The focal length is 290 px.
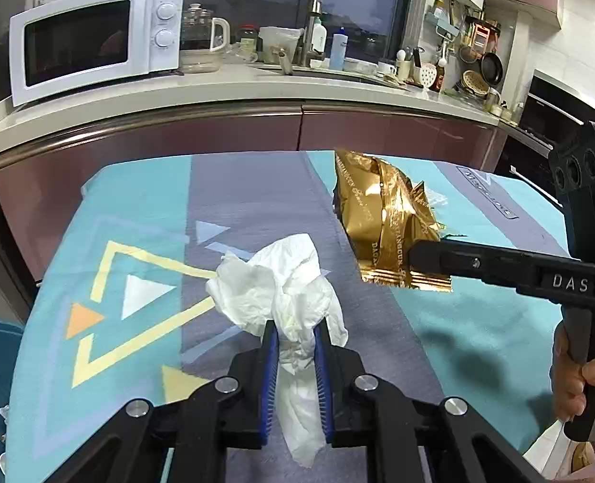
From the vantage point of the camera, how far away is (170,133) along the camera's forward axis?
0.52 metres

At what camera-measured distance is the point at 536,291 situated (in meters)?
0.10

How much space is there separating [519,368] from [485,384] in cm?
5.0

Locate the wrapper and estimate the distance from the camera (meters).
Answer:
[382,226], 0.163 meters

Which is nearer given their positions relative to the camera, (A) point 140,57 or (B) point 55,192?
(B) point 55,192

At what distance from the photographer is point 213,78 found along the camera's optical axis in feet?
1.85

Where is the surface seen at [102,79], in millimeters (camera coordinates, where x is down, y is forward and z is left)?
(-387, 501, 455)

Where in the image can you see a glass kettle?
(201, 42)

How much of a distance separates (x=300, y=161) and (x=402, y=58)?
1543 millimetres

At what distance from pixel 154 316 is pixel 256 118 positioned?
530 millimetres

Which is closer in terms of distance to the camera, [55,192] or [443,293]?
[443,293]

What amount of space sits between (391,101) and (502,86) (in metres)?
1.55

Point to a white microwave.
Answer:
(96, 40)

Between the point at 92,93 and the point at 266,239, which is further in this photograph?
the point at 92,93

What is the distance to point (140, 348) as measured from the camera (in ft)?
0.54

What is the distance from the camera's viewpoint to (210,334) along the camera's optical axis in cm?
18.3

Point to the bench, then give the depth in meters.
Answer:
[483,340], 0.206 meters

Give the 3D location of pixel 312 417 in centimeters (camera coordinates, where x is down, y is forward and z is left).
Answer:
(7.9, 11.5, -0.7)

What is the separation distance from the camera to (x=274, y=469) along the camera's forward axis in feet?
0.40

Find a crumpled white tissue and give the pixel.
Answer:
(287,288)

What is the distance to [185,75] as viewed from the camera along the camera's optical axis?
0.62 m

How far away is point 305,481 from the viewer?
0.383ft
